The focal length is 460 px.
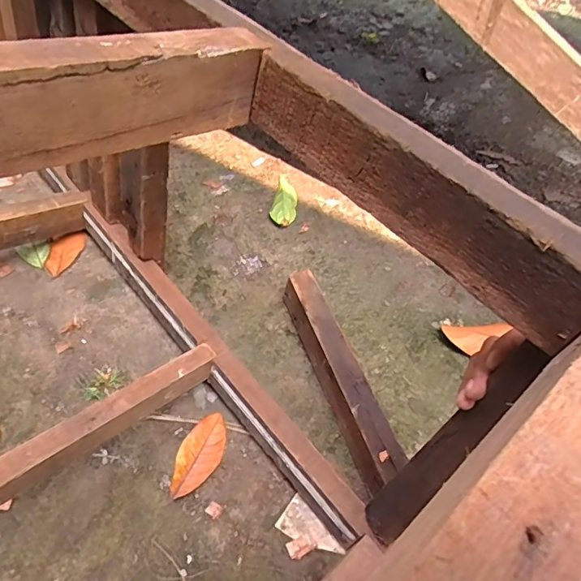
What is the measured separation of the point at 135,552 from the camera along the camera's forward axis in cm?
54.6

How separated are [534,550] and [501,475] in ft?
0.071

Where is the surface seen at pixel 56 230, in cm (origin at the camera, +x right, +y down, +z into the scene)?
(-39.8, -10.3, 78.8)

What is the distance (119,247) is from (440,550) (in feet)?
2.325

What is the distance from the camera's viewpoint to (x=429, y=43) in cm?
136.5

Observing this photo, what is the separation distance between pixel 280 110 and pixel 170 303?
39.8 centimetres

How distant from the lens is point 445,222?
0.295 meters

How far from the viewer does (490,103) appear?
3.890ft

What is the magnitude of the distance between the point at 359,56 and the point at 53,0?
34.65 inches

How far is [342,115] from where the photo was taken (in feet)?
1.058

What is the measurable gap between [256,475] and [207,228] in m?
0.463

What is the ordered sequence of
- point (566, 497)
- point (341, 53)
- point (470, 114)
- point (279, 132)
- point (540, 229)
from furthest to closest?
1. point (341, 53)
2. point (470, 114)
3. point (279, 132)
4. point (540, 229)
5. point (566, 497)

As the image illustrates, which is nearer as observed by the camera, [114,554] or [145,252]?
[114,554]

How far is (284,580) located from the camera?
0.544 metres

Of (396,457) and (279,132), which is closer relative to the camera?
(279,132)

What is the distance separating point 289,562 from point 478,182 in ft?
1.609

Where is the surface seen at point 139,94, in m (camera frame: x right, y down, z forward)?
(-0.102, -0.132, 0.312)

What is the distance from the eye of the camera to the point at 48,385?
673 mm

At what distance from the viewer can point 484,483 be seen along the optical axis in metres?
0.146

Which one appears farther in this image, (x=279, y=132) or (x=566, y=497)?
(x=279, y=132)

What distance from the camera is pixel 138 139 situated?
333mm

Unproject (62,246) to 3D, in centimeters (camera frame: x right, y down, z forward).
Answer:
(-40.3, -7.8, 82.0)

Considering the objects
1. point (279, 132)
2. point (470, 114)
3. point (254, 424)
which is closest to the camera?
point (279, 132)
